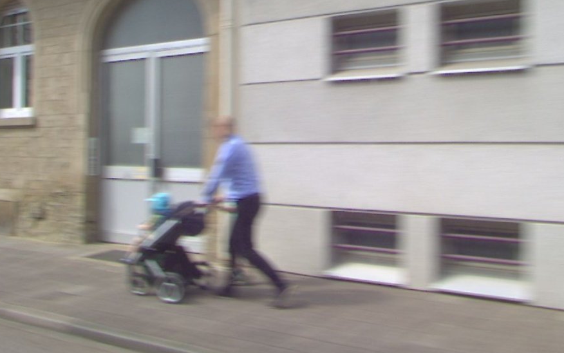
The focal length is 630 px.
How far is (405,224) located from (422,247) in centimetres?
28

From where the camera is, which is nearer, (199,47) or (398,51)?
(398,51)

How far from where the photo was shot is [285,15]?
724cm

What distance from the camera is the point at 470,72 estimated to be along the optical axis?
612 cm

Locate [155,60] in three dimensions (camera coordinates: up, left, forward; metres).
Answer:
(1.55, 1.74, 8.82)

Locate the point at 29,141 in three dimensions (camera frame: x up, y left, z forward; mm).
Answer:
(543, 3945, 10204)

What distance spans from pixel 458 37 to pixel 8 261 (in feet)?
20.8

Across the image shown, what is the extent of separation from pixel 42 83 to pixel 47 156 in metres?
1.10

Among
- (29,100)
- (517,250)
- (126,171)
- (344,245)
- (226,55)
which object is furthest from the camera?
(29,100)

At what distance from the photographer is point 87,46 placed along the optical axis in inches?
370

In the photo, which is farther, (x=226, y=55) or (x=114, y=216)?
(x=114, y=216)

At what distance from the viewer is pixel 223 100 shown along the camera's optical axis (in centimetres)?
783

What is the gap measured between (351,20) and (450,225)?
7.90ft

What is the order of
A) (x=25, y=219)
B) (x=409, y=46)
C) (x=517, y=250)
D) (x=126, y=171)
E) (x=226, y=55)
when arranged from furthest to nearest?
(x=25, y=219), (x=126, y=171), (x=226, y=55), (x=409, y=46), (x=517, y=250)

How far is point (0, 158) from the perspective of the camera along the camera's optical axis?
1067 centimetres

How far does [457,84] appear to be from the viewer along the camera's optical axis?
19.9ft

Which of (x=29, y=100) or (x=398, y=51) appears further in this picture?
(x=29, y=100)

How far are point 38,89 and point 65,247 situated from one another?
2453 mm

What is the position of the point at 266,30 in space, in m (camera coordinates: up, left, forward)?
(1.67, 0.18, 7.43)

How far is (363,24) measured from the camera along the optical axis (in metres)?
6.84

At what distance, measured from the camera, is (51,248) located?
938 centimetres

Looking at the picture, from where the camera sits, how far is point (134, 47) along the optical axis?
9080mm

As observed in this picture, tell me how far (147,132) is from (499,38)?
506 cm
